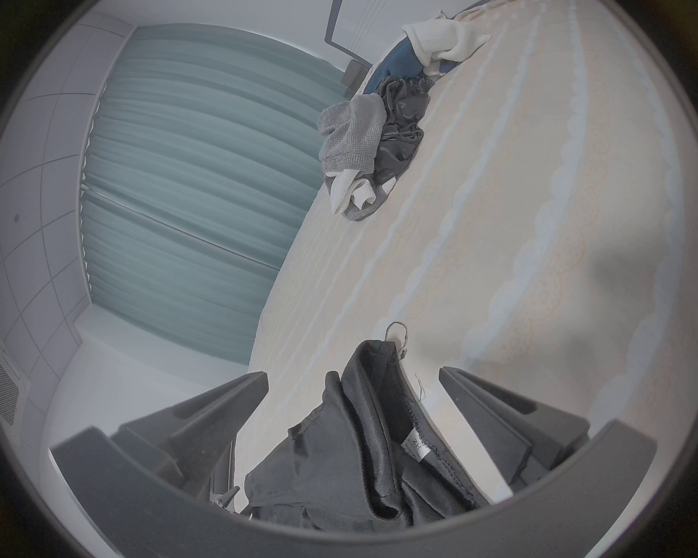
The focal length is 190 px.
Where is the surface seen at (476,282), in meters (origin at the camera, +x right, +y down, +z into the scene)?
(0.083, 0.002, 0.109)

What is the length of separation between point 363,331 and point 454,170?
19.0 centimetres

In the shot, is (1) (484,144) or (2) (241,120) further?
(2) (241,120)

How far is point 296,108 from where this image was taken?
1.047 metres

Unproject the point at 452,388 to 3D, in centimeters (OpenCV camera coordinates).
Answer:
(4.9, 5.2, 7.5)

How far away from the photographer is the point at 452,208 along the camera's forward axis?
146 mm

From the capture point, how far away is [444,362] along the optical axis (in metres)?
0.109

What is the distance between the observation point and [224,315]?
5.855ft

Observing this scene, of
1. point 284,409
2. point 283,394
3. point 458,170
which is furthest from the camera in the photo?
point 283,394

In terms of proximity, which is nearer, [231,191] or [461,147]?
[461,147]

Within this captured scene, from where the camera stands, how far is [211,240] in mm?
1398

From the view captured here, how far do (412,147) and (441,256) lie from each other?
187 millimetres

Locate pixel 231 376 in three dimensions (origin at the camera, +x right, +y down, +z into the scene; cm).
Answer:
(-150.4, 125.4, 202.4)

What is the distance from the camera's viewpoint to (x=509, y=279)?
90 millimetres

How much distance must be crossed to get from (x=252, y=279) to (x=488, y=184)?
1.845 m

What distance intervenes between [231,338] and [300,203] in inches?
67.92

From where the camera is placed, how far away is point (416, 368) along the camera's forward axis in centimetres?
12.6

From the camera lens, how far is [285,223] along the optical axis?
1.472 meters

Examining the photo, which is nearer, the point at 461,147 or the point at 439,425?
the point at 439,425

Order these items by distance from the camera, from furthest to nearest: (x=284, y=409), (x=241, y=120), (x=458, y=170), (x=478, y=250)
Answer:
1. (x=241, y=120)
2. (x=284, y=409)
3. (x=458, y=170)
4. (x=478, y=250)

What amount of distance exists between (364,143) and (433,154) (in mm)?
90

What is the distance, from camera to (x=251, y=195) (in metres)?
1.304

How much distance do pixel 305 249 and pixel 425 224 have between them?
568 mm
